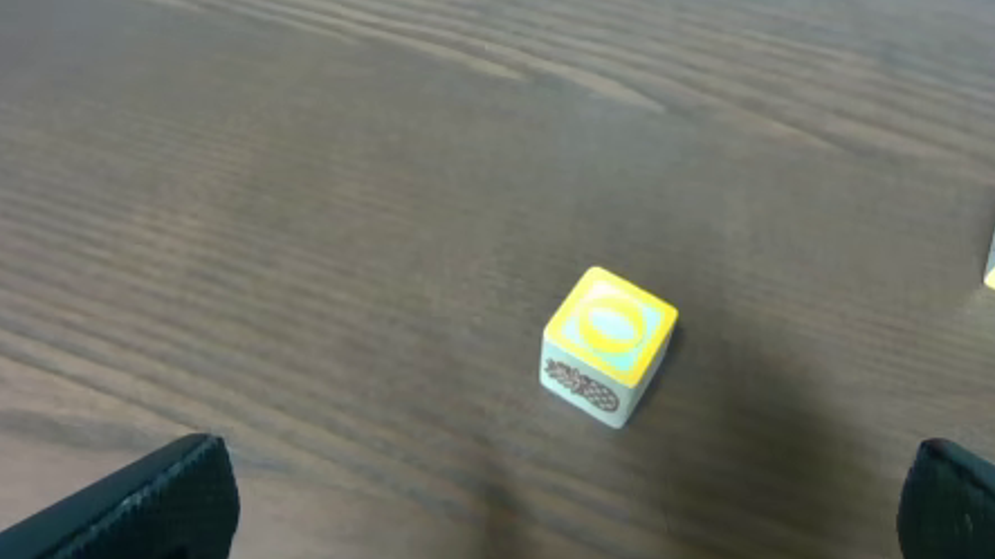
Depth-wise, along the approach, the block at pixel (x=609, y=328) lies in front of the fingers by 10 cm.
To reach the block at pixel (x=609, y=328), the hand has to go right.
